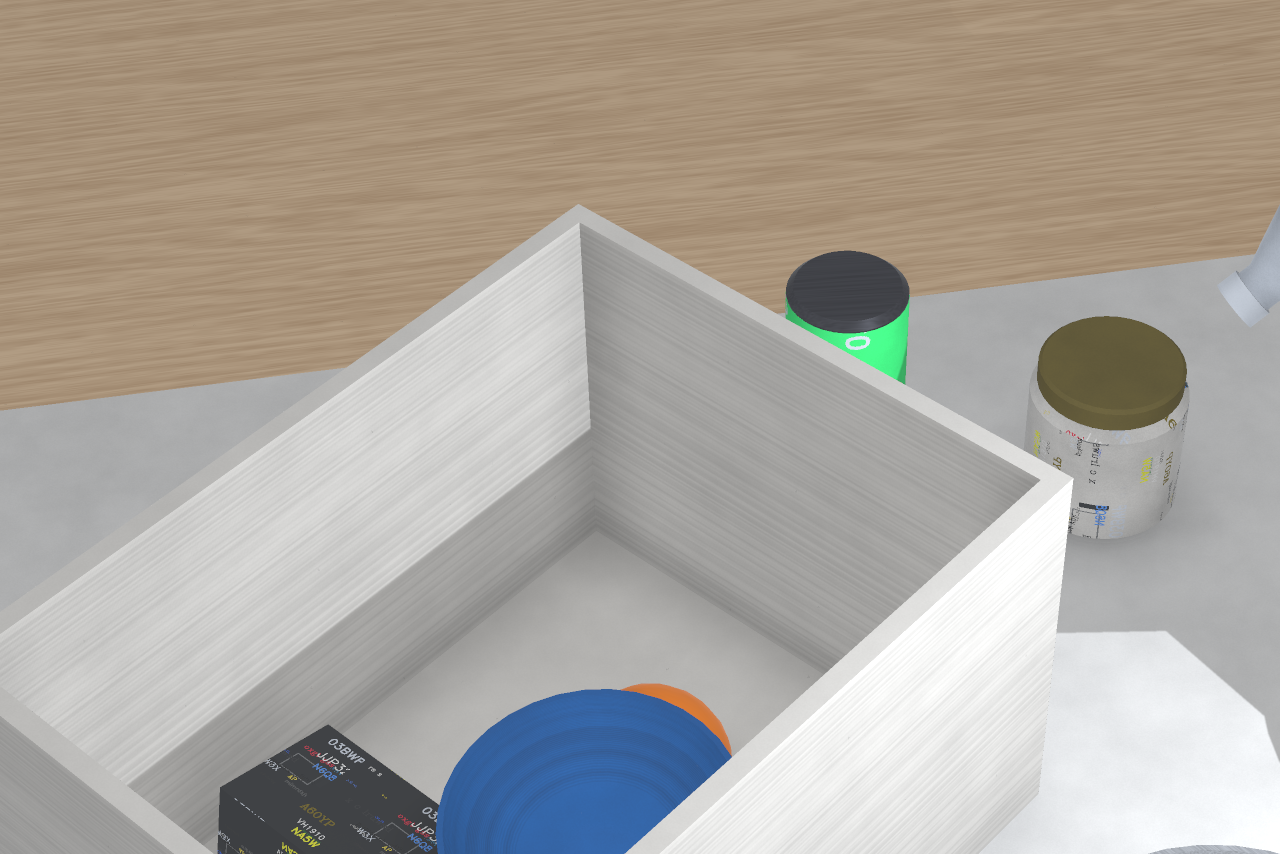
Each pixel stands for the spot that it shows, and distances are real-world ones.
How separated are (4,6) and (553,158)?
759mm

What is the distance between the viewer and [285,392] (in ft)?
5.283

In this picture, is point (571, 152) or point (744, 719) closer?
point (744, 719)

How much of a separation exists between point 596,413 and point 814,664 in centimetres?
17.3

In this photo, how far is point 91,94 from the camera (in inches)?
129.13

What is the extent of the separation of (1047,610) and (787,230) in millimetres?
1809

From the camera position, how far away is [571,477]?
4.830ft

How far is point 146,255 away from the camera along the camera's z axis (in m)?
3.060

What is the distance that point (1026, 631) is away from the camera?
1.269 meters

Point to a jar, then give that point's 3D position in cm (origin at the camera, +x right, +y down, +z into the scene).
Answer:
(1110, 421), at (24.5, -0.3, 144.3)

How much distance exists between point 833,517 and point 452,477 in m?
0.192

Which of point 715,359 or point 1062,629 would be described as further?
point 1062,629

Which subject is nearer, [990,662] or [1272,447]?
[990,662]

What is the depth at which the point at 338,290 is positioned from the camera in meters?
3.007

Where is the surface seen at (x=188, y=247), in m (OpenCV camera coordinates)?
(-0.499, -0.198, 3.068)

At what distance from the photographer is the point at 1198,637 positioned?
145.2cm

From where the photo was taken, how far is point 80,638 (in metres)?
1.221

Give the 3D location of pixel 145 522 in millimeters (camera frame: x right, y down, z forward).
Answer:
(-218, 42, 1225)
